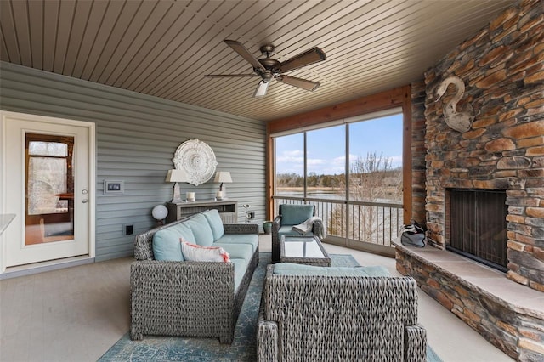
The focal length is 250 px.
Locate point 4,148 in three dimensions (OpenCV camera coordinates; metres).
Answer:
(-3.45, -0.42, 3.21)

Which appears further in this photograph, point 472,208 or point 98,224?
point 98,224

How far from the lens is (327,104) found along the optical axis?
15.8 ft

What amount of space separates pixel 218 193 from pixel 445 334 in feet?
13.5

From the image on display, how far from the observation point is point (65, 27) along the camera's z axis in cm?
242

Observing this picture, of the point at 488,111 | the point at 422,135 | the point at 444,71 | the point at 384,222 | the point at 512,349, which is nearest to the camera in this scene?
the point at 512,349

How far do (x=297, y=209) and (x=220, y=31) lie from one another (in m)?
2.97

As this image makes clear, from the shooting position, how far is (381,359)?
1295 millimetres

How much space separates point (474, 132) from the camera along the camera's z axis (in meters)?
2.56

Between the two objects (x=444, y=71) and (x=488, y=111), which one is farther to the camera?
(x=444, y=71)

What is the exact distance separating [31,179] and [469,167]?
552cm

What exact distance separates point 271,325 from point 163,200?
388cm

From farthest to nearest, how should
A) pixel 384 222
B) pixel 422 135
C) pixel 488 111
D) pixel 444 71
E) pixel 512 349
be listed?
pixel 384 222
pixel 422 135
pixel 444 71
pixel 488 111
pixel 512 349

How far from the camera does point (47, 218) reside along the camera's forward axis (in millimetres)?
3605

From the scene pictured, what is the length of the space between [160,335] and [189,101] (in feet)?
12.9

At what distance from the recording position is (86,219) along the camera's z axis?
3.87 m

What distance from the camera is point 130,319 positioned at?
2.16 m

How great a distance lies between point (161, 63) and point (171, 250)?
2.41 meters

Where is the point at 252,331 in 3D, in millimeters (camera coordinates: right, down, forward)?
(-161, 1272, 2094)

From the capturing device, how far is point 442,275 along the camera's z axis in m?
2.60

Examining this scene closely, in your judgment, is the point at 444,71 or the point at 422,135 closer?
the point at 444,71

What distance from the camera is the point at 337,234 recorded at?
5.00m

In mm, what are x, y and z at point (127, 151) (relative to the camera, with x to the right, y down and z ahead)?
(-2434, -495, 4195)
